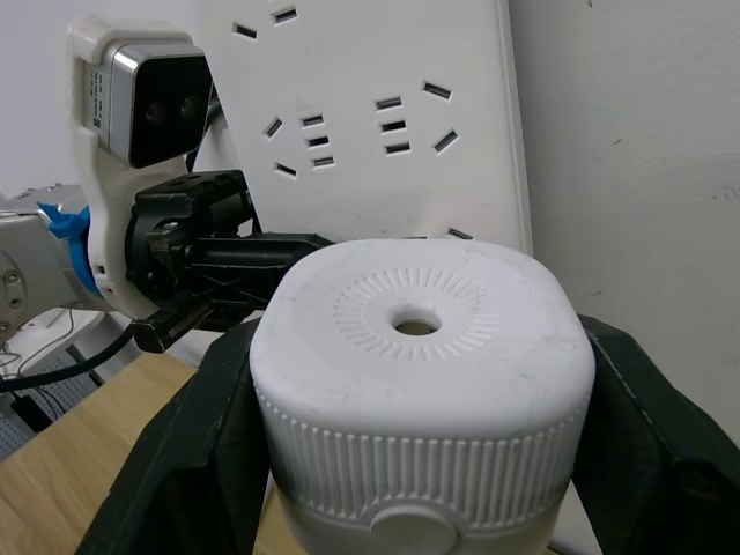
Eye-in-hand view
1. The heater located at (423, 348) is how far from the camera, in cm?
approx. 7.3 cm
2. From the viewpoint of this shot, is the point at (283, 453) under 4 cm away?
no
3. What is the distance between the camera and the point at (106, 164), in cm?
approx. 15.9 cm
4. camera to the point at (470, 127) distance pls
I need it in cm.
approx. 11.7 cm
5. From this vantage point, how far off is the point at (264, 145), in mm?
approx. 140 mm
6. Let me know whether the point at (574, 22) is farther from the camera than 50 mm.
yes
